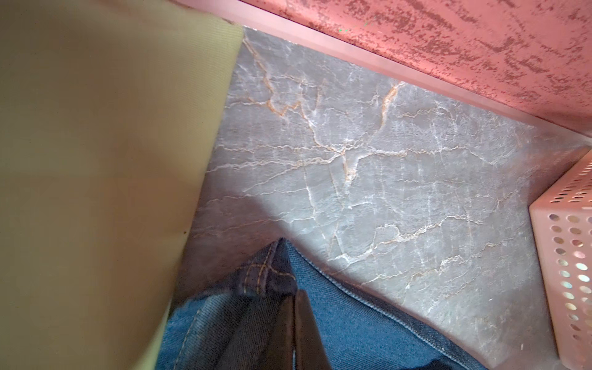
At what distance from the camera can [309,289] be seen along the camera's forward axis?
5.11 inches

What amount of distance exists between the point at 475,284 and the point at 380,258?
0.15 meters

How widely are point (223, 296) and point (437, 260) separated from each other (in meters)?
0.20

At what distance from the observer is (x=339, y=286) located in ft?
0.47

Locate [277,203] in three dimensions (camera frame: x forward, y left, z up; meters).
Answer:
(0.139, 0.011, -0.013)

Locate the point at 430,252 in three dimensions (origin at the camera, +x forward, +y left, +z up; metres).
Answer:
(0.201, -0.132, -0.062)

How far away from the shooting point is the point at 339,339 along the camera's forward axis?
14.2 cm

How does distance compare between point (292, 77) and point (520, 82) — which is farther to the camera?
point (520, 82)

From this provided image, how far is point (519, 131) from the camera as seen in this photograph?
0.29 metres

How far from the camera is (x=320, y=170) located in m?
0.15

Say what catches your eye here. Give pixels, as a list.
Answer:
- olive-green skirt (96, 160)

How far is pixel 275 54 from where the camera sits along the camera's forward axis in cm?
14.4

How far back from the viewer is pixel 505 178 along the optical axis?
0.27 meters

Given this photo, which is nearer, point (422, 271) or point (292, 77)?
point (292, 77)

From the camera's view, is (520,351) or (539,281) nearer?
(520,351)

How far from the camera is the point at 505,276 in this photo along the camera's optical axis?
0.26 m

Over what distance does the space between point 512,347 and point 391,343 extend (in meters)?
0.23

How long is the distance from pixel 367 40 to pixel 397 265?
7.56 inches
